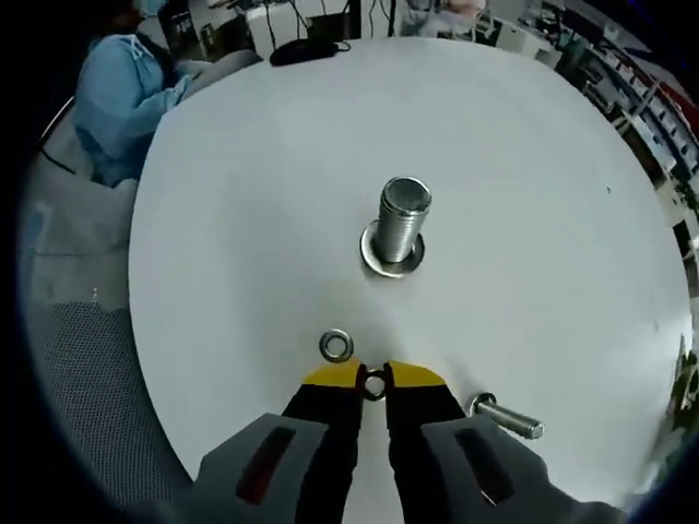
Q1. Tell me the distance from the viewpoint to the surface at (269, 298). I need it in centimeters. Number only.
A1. 13.2

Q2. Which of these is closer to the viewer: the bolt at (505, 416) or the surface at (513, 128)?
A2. bolt at (505, 416)

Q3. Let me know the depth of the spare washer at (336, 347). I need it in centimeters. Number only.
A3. 12.4

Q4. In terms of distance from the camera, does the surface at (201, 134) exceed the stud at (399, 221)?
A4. Yes.

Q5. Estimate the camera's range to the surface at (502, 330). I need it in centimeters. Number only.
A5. 12.7

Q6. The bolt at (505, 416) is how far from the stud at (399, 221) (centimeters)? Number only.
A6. 10.7

